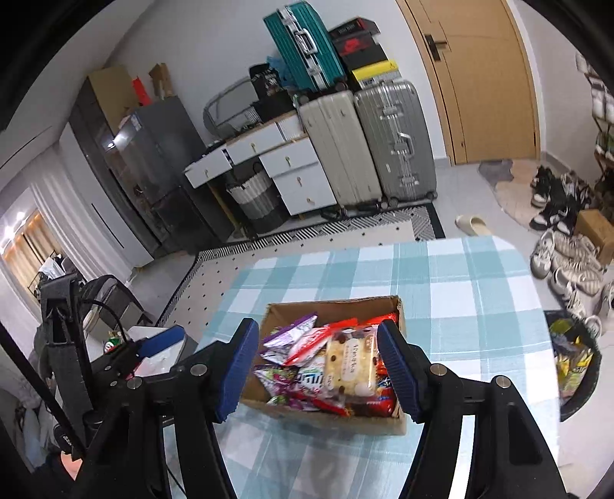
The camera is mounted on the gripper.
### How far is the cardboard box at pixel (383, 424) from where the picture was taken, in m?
0.174 meters.

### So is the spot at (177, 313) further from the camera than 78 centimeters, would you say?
Yep.

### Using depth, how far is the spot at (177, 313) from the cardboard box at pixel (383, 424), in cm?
176.8 centimeters.

